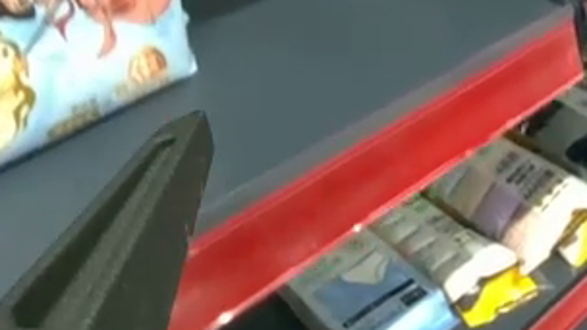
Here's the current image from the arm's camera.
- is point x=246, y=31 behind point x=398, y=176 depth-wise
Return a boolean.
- true
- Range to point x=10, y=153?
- roughly 13 in
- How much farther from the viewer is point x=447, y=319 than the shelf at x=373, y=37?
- roughly 12 in
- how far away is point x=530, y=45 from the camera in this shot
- roughly 14 in
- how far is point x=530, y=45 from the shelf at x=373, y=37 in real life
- roughly 4 in
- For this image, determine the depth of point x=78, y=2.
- roughly 12 in
